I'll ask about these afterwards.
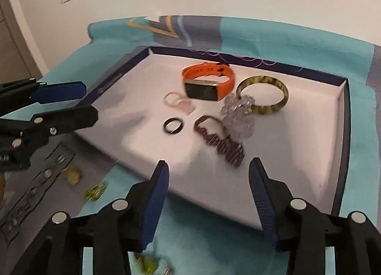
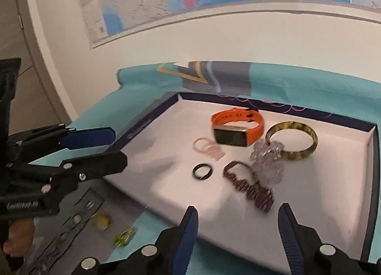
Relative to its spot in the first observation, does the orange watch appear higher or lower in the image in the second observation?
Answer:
lower
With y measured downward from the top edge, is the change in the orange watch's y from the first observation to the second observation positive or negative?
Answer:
positive
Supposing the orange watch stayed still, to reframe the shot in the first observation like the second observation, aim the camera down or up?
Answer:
up
